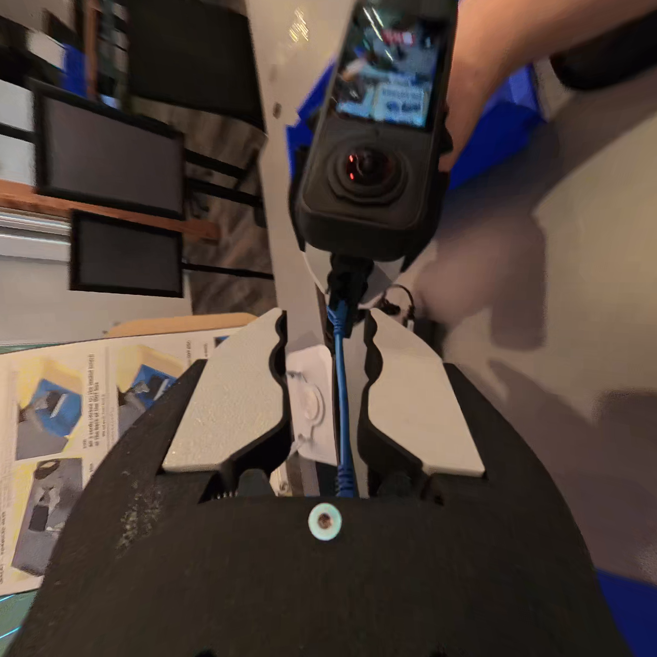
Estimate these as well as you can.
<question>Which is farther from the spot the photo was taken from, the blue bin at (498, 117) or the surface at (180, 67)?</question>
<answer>The surface at (180, 67).</answer>
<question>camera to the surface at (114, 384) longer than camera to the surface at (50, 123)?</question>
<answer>Nope.</answer>
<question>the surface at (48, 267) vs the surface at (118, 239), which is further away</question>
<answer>The surface at (48, 267).</answer>
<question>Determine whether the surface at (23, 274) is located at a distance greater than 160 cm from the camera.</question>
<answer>Yep.</answer>
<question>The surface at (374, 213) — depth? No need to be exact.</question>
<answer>9 cm.</answer>
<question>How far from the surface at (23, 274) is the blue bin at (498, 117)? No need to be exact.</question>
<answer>444 cm.</answer>
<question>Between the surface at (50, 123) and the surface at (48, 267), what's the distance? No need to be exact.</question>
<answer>359 cm.</answer>
